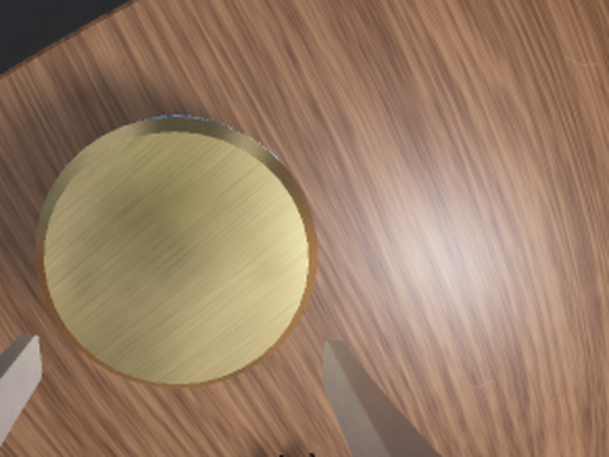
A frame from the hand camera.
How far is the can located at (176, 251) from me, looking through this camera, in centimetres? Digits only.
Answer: 14.2
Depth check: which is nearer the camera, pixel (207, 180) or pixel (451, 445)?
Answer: pixel (207, 180)
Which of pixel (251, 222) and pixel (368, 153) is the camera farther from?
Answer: pixel (368, 153)
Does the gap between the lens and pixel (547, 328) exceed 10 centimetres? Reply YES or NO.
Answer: YES
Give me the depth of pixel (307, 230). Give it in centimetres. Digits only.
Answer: 15.0
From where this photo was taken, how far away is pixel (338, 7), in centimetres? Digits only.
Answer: 17.0
